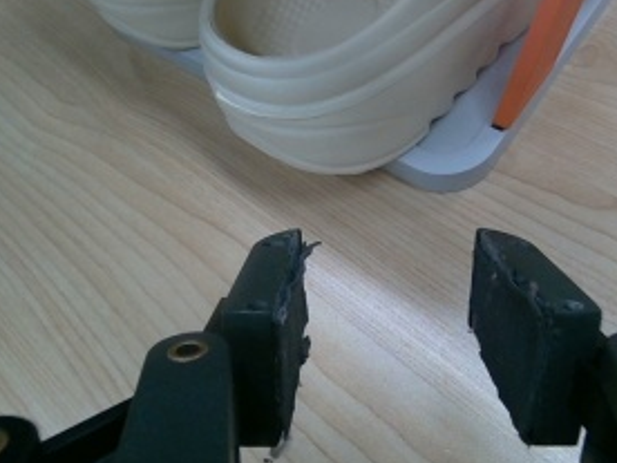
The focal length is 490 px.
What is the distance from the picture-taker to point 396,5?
0.146 meters

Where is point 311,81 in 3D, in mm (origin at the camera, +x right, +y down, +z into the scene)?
(1, -45, 148)

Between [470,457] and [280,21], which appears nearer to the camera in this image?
[470,457]

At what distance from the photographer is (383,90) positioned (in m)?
0.155

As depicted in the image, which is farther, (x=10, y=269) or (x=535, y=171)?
(x=10, y=269)

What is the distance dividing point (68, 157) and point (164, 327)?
0.112 m

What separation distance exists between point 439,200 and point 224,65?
0.302ft

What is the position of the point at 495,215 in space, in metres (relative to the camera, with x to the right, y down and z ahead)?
(0.071, -0.006, 0.178)

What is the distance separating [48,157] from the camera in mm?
253

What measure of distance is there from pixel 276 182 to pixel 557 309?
154mm

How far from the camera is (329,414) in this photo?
161mm

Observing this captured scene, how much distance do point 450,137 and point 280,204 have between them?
74 mm

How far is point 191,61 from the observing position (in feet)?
0.806

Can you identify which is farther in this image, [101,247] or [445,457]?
[101,247]

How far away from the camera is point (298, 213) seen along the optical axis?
0.201 meters

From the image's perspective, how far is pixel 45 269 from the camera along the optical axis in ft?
0.724

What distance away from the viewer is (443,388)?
15.5 centimetres

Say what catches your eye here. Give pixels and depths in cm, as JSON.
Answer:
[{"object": "beige slippers", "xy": [358, 77], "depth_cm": 14.9}]
